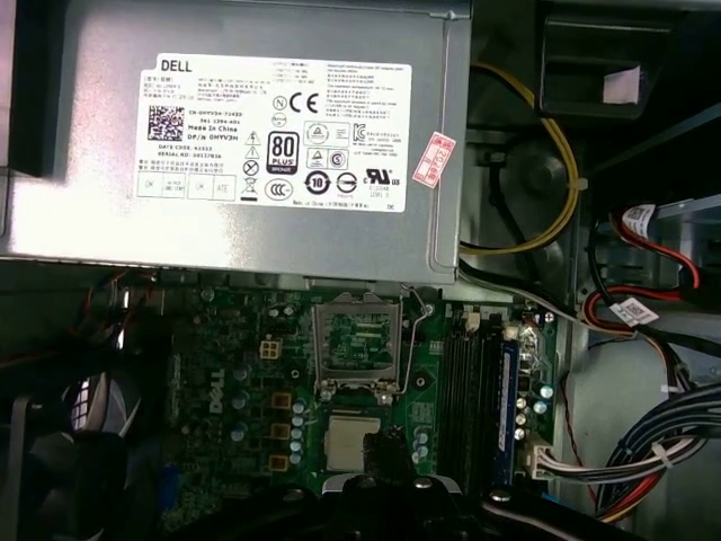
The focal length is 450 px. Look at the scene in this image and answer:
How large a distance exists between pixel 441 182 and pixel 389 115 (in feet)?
0.08

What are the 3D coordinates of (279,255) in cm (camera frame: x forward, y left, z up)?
(12.6, 2.3, 0.6)

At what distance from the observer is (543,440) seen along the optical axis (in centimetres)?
26.7

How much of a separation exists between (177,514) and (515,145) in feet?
1.01

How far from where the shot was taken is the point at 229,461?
267mm

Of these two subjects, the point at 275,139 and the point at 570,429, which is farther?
the point at 570,429

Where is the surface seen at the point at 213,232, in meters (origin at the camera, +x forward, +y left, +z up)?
(0.126, 0.042, 0.012)

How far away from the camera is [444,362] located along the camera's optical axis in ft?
0.88

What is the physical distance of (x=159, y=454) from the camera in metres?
0.22

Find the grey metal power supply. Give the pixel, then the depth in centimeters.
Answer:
(249, 135), 12.7 centimeters

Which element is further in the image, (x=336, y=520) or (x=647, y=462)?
(x=647, y=462)

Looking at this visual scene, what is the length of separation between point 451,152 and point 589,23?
0.179 feet

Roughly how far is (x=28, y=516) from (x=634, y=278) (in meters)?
0.31

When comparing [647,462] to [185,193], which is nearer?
[185,193]

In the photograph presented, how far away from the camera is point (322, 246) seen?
0.13 m

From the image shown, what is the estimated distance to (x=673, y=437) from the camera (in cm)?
20.9

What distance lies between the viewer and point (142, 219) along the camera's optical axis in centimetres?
12.6

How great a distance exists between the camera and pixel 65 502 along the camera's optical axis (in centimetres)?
15.3
